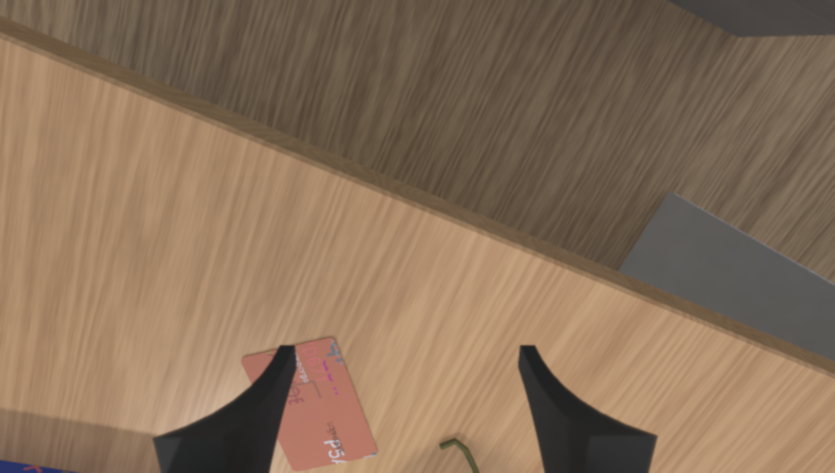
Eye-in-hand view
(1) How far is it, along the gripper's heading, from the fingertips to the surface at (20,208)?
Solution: Approx. 10.4 cm.
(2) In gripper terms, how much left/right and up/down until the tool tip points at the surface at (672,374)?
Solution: Right: 14.7 cm, then down: 8.7 cm.
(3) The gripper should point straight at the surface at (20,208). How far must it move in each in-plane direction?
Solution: Left: 18.6 cm, then up: 1.2 cm.
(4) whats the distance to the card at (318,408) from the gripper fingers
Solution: Approx. 15.8 cm.
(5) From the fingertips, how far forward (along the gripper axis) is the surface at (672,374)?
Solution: Approx. 10.2 cm.
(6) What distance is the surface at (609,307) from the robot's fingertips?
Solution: Approx. 15.3 cm.
